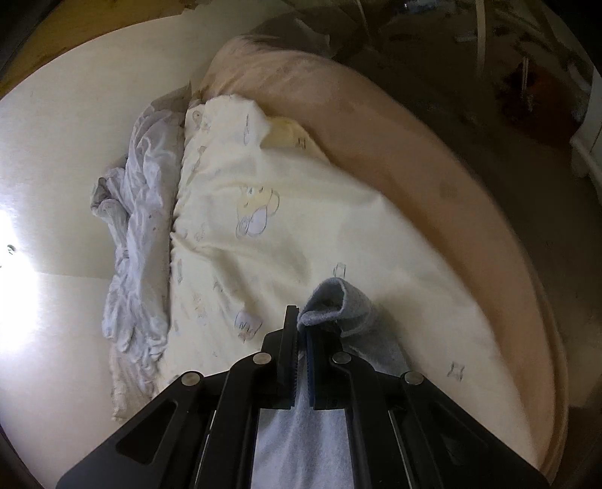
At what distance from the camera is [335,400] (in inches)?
2.58

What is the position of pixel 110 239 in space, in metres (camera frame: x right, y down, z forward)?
(-1.191, -0.075, 1.083)

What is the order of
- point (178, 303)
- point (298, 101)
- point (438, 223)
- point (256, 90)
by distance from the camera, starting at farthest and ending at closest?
1. point (178, 303)
2. point (256, 90)
3. point (298, 101)
4. point (438, 223)

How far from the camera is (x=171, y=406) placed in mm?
52

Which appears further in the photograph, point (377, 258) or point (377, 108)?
point (377, 108)

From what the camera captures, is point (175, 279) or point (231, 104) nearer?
point (231, 104)

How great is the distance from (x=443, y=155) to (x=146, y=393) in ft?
5.895

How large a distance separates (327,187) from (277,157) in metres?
0.036

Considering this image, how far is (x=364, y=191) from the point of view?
0.100 m

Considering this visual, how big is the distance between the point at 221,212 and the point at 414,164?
7.21 inches

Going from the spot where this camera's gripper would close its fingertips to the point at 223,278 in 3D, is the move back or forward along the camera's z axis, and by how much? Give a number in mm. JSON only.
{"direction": "forward", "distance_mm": 84}

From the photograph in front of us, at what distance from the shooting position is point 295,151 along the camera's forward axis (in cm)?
12.1

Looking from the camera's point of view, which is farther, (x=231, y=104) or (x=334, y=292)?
(x=231, y=104)

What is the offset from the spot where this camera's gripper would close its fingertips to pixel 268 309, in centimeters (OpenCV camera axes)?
(-2.6, 0.7, 3.9)

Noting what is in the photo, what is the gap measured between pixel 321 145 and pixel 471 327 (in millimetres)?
133

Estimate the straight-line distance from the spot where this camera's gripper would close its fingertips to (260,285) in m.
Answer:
0.058

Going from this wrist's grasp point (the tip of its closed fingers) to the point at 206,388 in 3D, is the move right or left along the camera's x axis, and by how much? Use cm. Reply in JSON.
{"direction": "left", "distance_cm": 3.4}

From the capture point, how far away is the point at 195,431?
45mm

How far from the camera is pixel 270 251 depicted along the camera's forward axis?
16.6cm

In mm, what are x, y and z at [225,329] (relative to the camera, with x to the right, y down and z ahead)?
(-78, 80, 220)

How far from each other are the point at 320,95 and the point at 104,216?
1070mm

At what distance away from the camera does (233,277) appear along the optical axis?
203 mm

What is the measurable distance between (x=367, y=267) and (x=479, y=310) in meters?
0.056

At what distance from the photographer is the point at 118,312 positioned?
84.0 centimetres

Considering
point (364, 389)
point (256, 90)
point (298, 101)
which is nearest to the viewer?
point (364, 389)

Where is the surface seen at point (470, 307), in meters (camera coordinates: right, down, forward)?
(0.066, 0.022, 0.071)

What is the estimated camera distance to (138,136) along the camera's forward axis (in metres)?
0.436
